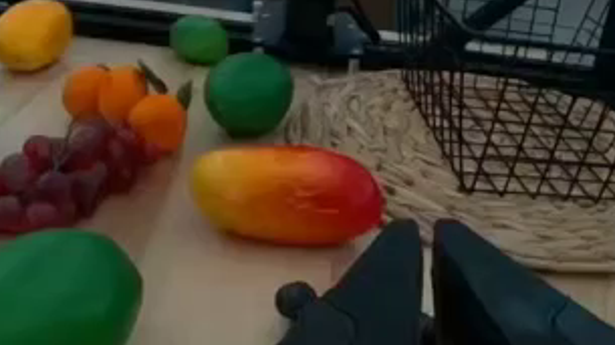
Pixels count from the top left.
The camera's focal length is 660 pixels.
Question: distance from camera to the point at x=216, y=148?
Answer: around 52.9 centimetres

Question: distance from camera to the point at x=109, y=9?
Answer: around 78.8 centimetres

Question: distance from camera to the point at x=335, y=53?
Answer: around 72.2 centimetres

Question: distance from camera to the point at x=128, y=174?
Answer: around 44.9 centimetres

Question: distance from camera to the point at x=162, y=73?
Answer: around 66.0 centimetres

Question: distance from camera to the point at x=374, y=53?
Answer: around 73.2 centimetres

